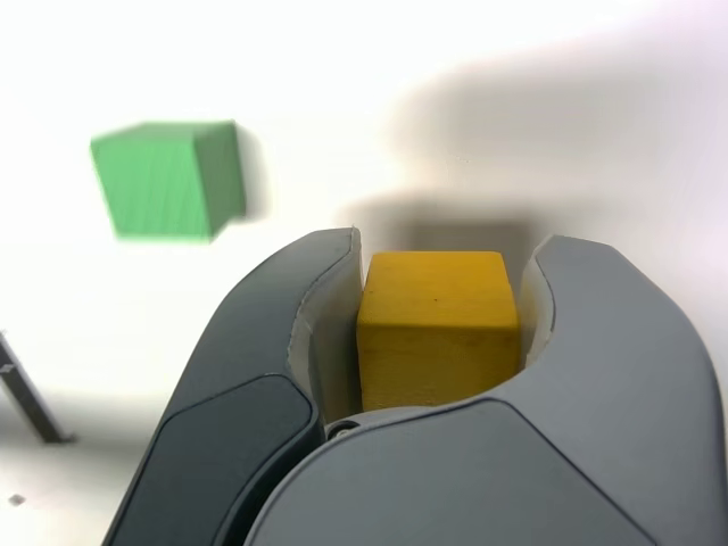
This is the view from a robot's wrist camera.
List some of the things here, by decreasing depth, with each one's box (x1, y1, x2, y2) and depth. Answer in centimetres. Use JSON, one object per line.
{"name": "black metal bar", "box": [0, 333, 68, 444], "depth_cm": 29.8}
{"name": "green cube", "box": [91, 122, 245, 239], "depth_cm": 16.1}

